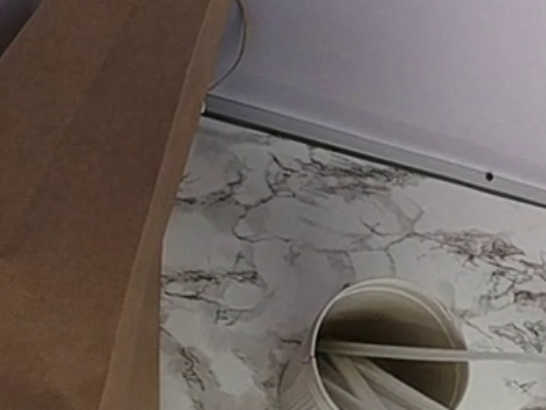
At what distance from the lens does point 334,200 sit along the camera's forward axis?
0.557 m

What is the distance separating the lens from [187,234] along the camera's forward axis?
0.519 meters

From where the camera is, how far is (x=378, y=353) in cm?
38.1

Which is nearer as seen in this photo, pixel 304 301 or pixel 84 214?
pixel 84 214

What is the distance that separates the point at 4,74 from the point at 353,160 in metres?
0.384

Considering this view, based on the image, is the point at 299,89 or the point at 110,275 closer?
the point at 110,275

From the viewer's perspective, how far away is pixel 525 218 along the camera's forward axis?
57.3 centimetres

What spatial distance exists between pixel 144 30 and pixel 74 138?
0.091m

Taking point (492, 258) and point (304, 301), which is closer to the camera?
point (304, 301)

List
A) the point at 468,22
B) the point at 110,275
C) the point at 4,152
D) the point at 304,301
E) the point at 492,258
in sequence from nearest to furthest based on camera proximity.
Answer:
the point at 110,275 → the point at 4,152 → the point at 468,22 → the point at 304,301 → the point at 492,258

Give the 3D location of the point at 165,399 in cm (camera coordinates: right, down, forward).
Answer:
(-9.3, 16.4, 44.4)

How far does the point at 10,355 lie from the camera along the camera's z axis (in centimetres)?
19.8

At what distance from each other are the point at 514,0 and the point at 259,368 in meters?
0.383

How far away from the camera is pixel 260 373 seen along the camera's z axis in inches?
18.31

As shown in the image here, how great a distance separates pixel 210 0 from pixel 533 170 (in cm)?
43.9

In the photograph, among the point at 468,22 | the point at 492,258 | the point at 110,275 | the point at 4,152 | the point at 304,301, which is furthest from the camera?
the point at 492,258

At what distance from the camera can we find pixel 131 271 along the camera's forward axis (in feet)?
0.725

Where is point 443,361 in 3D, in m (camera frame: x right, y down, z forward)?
(0.111, 0.106, 0.344)

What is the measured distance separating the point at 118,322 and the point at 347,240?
0.353 meters

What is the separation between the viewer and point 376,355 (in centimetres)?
38.2

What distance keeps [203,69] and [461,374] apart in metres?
0.253

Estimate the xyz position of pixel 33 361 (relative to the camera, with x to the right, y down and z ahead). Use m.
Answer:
(-0.094, 0.061, 0.197)

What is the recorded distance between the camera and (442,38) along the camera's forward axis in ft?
1.529
